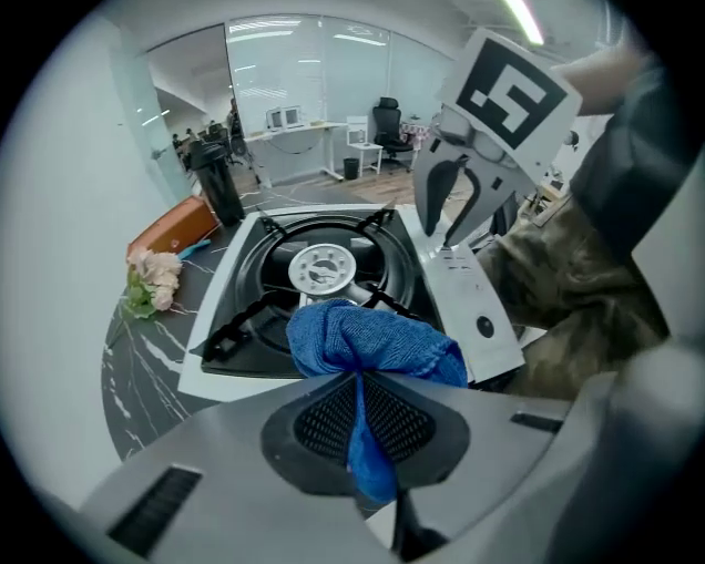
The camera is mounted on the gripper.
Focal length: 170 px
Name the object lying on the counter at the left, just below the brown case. It is a bunch of pale pink flowers with green leaves.
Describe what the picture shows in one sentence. A gripper holds a blue cloth over a gas stove on a dark marbled counter, with a second gripper nearby and an office in the background.
How much distance separates the camera from the dark bottle near 221,182? Tell me briefly. I'd estimate 0.290 m.
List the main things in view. Gas stove, blue cloth, two grippers, flowers, brown case, black bottle, desk, chairs, bin
